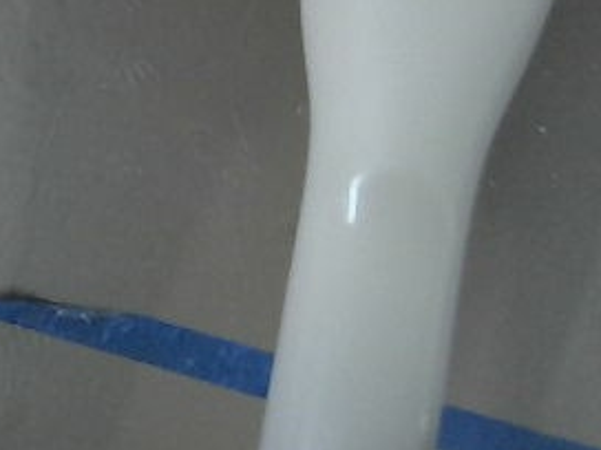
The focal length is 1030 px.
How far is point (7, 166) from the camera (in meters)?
0.20

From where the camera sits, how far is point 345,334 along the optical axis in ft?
0.46

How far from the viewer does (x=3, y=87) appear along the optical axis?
0.19 m

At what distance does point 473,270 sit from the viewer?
20.2cm

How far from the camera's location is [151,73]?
0.19m

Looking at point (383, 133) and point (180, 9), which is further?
point (180, 9)

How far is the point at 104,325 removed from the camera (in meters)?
0.21

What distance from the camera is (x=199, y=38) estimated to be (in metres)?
0.19

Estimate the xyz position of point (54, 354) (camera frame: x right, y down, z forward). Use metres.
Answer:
(-0.050, 0.026, 0.208)

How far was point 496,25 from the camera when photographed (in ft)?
0.44

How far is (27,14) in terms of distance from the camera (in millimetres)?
188

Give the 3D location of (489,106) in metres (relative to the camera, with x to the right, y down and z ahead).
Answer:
(0.025, -0.016, 0.137)

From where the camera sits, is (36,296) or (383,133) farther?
(36,296)

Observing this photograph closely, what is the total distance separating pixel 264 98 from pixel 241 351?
52mm

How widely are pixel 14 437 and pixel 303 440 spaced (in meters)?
0.10

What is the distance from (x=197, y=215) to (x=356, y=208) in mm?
65

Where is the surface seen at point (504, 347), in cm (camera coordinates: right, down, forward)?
(3.9, 2.4, 20.6)

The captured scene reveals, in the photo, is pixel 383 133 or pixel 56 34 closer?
pixel 383 133

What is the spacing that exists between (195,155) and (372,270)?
6.7 centimetres

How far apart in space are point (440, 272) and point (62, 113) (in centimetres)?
8.8
